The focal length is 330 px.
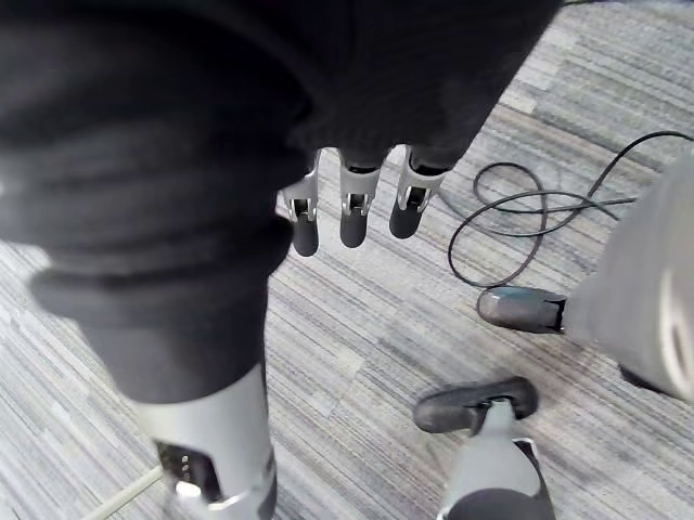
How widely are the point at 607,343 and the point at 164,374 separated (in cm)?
32.2

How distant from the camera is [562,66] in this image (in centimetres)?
50.3

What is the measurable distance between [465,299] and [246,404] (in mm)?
543

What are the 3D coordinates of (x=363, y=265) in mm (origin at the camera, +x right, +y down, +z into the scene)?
(50, -16, 610)

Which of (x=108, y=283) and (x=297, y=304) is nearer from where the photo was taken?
(x=108, y=283)

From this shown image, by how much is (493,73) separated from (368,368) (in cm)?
58.6

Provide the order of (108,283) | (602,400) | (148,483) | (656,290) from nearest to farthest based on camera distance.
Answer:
(108,283) → (656,290) → (602,400) → (148,483)

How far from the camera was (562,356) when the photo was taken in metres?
0.508

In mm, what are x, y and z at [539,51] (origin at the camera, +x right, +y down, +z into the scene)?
(321, -355, 514)

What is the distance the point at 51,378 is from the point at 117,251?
1245 mm

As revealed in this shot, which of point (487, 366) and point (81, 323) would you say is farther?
point (487, 366)

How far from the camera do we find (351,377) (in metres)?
0.620

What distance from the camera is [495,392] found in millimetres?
521

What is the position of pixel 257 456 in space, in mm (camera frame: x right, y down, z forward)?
(-17, 39, 70)

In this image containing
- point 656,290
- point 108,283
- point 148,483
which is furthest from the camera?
point 148,483

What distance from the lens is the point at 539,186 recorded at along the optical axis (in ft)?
1.694

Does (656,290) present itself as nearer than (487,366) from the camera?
Yes

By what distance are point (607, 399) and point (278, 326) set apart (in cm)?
56.3

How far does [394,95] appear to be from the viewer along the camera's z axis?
0.213 feet

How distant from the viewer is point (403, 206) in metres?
0.159

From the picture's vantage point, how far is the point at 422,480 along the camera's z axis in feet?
1.899

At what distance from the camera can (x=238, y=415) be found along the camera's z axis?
64 millimetres

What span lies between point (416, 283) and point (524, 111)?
0.324 metres
